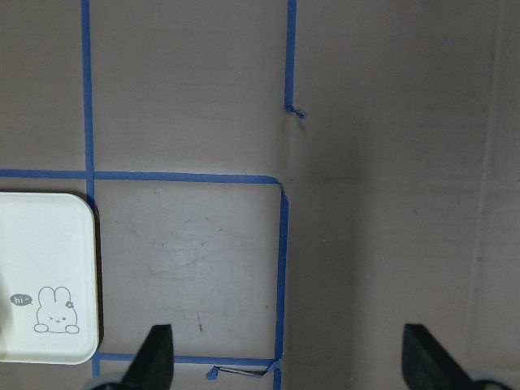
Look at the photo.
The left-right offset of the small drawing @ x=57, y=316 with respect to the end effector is 280 mm to the left.
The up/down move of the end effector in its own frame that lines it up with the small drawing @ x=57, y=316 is 134 mm down.
